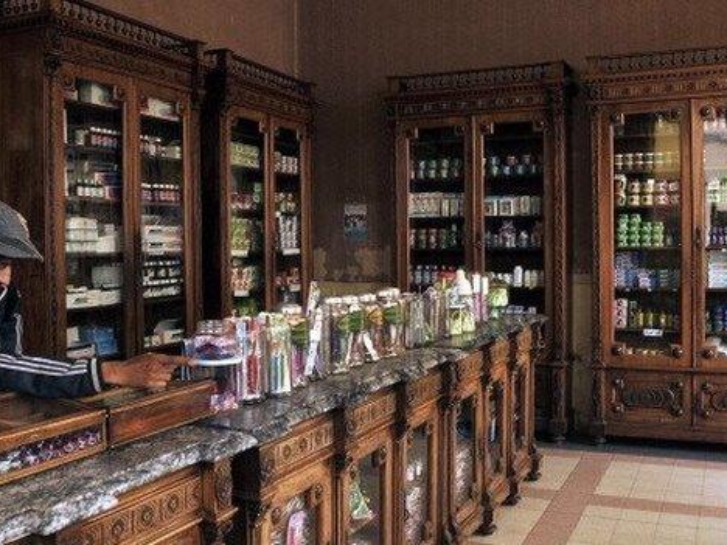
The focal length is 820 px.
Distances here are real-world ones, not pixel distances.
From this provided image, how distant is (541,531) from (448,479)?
3.22ft

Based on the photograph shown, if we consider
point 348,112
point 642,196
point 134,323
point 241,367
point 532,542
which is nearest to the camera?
point 241,367

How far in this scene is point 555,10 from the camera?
6859 mm

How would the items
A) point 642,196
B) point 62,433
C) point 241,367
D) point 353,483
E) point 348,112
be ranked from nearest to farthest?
point 62,433
point 241,367
point 353,483
point 642,196
point 348,112

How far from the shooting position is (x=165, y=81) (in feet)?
17.2

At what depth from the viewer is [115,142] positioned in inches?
197

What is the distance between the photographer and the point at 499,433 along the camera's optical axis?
15.2 ft

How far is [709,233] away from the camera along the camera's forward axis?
619 centimetres

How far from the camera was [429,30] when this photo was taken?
7.30 meters

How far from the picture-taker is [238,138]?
6244 millimetres

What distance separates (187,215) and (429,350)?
99.0 inches

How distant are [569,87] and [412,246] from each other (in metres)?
1.80

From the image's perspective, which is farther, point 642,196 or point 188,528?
point 642,196

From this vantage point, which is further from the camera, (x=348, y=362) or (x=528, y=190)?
(x=528, y=190)

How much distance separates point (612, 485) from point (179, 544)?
3927mm

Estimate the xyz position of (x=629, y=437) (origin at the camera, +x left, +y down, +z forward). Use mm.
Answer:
(-2050, 1269, 6369)

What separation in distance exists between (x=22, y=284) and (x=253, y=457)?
8.98 feet

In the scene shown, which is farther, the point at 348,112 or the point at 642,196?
the point at 348,112

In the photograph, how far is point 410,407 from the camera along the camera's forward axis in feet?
10.7

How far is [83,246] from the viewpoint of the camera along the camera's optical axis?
475cm

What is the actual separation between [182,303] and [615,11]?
13.7 ft

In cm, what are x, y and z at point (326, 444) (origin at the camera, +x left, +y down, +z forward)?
(12, 57, 268)

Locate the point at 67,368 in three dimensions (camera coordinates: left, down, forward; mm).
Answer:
(756, 246, 2055)
